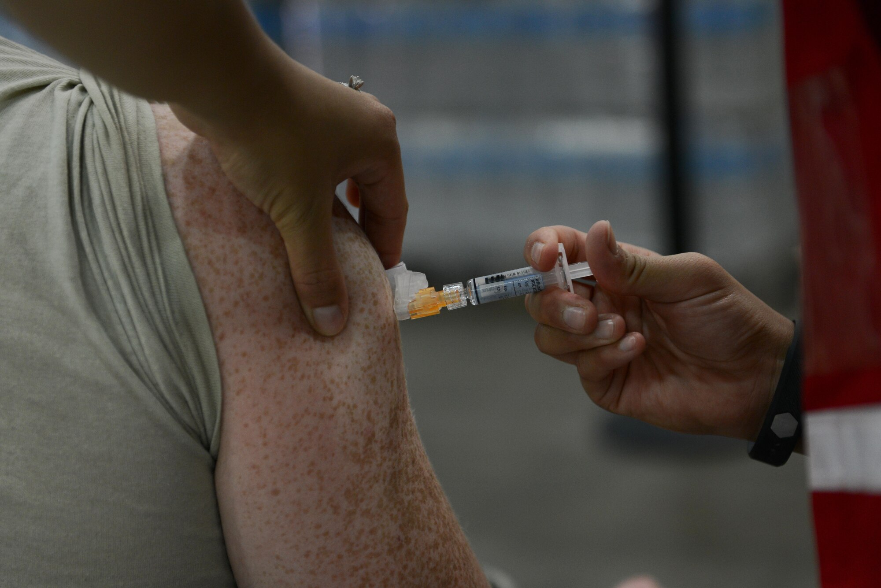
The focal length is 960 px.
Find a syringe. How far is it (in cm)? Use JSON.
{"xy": [477, 287], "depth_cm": 46.0}
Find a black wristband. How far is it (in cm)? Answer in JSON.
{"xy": [782, 411], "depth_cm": 46.7}
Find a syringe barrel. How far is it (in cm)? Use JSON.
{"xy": [511, 284], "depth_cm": 46.2}
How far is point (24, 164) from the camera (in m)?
0.372
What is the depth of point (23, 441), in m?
0.349
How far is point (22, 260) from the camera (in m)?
0.362
